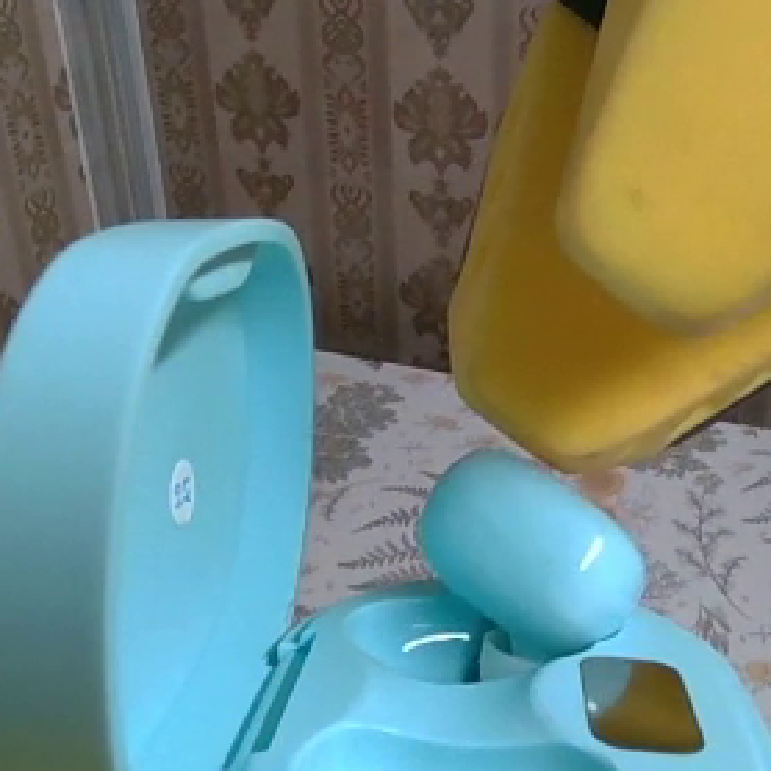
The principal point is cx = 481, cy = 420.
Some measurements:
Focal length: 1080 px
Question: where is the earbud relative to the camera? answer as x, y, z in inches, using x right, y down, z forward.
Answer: (0.1, 0.4, 3.6)

